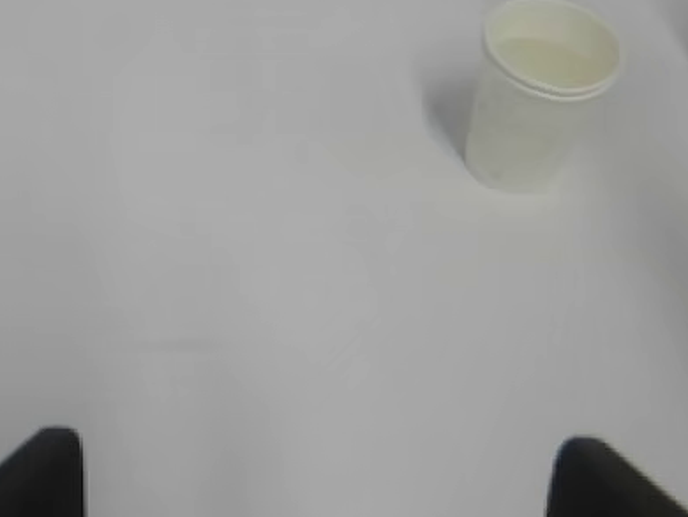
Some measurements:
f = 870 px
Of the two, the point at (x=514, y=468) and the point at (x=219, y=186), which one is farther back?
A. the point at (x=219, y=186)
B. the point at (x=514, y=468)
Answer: A. the point at (x=219, y=186)
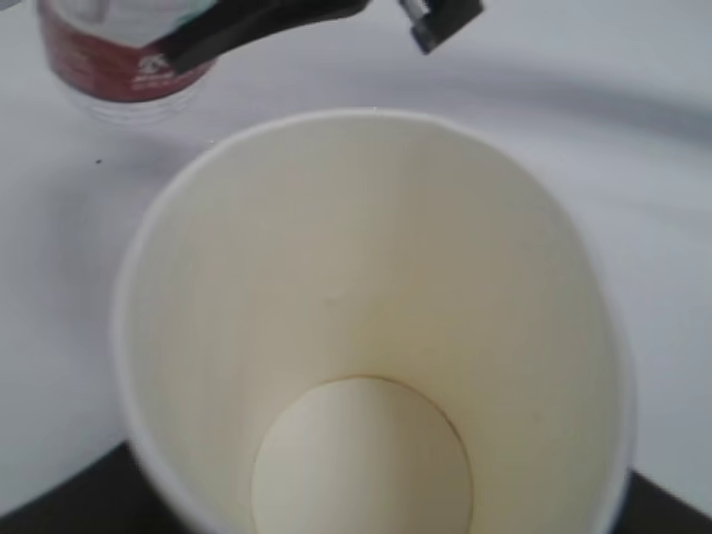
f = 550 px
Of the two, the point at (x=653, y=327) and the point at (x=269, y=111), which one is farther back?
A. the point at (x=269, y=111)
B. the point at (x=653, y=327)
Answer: A. the point at (x=269, y=111)
